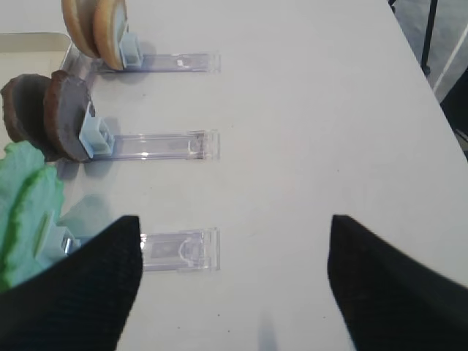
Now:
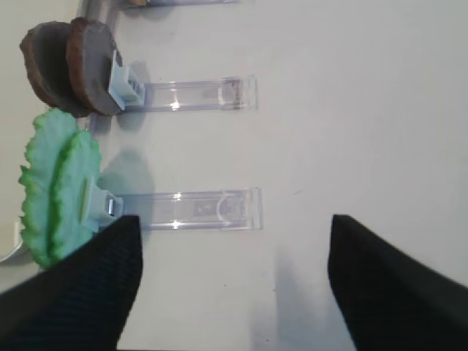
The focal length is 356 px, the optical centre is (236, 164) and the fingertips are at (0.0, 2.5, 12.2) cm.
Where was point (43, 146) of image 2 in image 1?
[11, 169]
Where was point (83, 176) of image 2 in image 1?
[44, 211]
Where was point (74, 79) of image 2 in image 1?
[48, 121]
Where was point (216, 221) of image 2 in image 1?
[175, 262]
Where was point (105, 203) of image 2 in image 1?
[63, 240]
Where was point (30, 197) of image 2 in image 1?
out of view
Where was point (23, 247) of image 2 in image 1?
out of view
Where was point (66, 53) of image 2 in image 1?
[44, 98]
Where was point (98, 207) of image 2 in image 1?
[54, 243]
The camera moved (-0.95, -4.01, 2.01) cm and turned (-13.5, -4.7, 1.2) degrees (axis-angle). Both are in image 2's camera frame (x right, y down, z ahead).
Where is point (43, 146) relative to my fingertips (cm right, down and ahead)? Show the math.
Same point in image 1: (11, 169)
Lens distortion: small
With the camera's turn undone = (11, 169) rotated by (13.5, 4.7, -1.2) degrees = (45, 90)
Disparity in y = 90 - 146 = -56 px
Pixels from centre = 90 - 164 = -74 px
Depth = (focal length * move down - pixels from centre * move ahead) / disparity = (356 * (-4.01) - (-74) * 2.01) / (-56) = (-1427.56 - (-148.74)) / (-56) = -1278.82 / (-56) = 22.8 cm
Right of the camera = (x - centre x) * depth / focal length = (43 - 236) * 22.8 / 356 = -12.4 cm
Down from the camera = (y - centre y) * depth / focal length = (146 - 164) * 22.8 / 356 = -1.2 cm
Offset = (right, down, depth) - fingertips = (-12.4, -1.2, 22.8) - (0.0, 2.5, 12.2) = (-12.4, -3.7, 10.6) cm
If I closed now, would that point be between the fingertips? no
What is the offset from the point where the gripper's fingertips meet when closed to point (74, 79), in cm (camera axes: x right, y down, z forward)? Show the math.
Same point in image 1: (48, 121)
Lens distortion: small
With the camera's turn undone = (48, 121) rotated by (13.5, 4.7, -1.2) degrees = (73, 39)
Disparity in y = 39 - 79 = -40 px
Pixels from centre = 39 - 164 = -125 px
Depth = (focal length * move down - pixels from centre * move ahead) / disparity = (356 * (-4.01) - (-125) * 2.01) / (-40) = (-1427.56 - (-251.25)) / (-40) = -1176.31 / (-40) = 29.4 cm
Right of the camera ~ -13.2 cm
Down from the camera ~ -7.0 cm
Offset = (right, down, depth) - fingertips = (-13.2, -7.0, 29.4) - (0.0, 2.5, 12.2) = (-13.2, -9.5, 17.2) cm
If I closed now, would that point be between the fingertips? no
